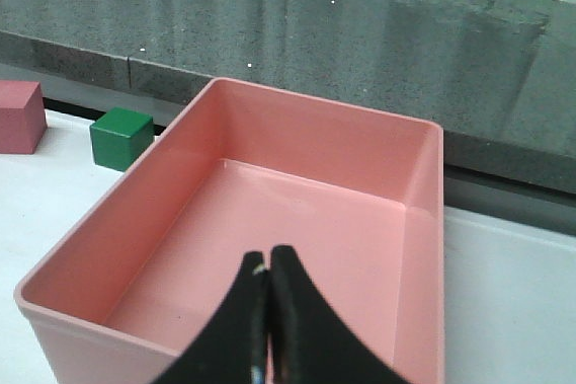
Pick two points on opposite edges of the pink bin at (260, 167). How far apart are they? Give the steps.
Real span ≈ 25.9 cm
Edge pixels: (58, 242), (442, 239)
Apparent span = √((442 - 58)² + (242 - 239)²) = 384 px
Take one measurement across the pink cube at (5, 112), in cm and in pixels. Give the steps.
Real span ≈ 8.2 cm
Edge pixels: (5, 80), (5, 153)
Apparent span = 153 - 80 = 73 px
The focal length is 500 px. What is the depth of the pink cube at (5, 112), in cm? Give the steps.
Depth = focal length × real span / apparent span = 500 × 8.2 / 73 = 56.2 cm
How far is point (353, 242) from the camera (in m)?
0.48
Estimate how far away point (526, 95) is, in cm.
58.9
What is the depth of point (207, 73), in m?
0.55
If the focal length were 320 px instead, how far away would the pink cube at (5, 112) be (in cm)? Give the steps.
Depth = focal length × real span / apparent span = 320 × 8.2 / 73 = 35.9 cm
